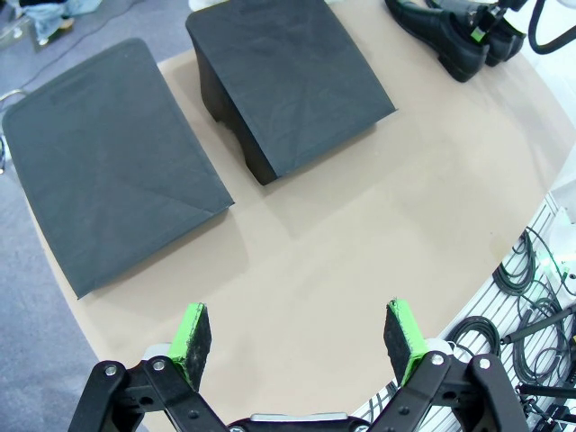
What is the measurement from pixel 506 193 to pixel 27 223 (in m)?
1.709

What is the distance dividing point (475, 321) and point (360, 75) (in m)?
0.541

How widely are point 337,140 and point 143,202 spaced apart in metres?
0.249

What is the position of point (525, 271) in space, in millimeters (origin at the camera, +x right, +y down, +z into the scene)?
(593, 129, 651)

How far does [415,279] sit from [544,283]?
545mm

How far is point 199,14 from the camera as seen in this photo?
1.167 ft

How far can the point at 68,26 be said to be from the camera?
1.509m

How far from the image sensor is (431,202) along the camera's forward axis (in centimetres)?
48.2

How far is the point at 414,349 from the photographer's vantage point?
9.7 centimetres

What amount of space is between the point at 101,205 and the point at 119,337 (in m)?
0.169

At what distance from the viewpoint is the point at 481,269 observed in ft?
1.534

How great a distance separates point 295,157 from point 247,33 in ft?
0.595

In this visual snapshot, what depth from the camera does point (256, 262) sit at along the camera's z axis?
41.2cm

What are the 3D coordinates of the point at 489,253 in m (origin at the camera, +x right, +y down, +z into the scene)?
(0.344, 0.057, 0.479)

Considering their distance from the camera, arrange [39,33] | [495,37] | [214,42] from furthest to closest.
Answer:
[39,33] → [495,37] → [214,42]

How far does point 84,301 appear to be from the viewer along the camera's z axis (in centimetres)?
35.7

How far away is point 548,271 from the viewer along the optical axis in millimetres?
656

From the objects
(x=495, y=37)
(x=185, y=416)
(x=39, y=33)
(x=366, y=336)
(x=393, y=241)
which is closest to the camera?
(x=185, y=416)

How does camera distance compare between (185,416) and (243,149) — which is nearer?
(185,416)

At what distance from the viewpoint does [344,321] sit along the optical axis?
41.1 centimetres

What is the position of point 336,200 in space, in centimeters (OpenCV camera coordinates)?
(6.9, -2.7, 45.3)

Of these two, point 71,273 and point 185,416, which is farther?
point 71,273

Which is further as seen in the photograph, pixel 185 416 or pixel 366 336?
pixel 366 336
